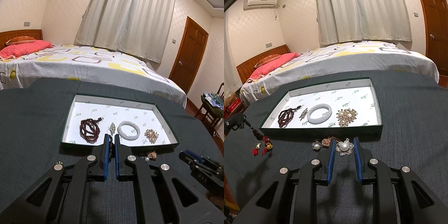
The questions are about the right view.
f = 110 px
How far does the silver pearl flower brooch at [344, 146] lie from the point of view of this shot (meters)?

0.118 m

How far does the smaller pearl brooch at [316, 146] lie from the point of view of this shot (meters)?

0.192 m

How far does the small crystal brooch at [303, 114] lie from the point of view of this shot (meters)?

0.295 m

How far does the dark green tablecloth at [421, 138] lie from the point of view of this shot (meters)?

0.154 m

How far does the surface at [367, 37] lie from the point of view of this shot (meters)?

1.417 m

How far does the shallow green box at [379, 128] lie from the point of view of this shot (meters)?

0.170 m

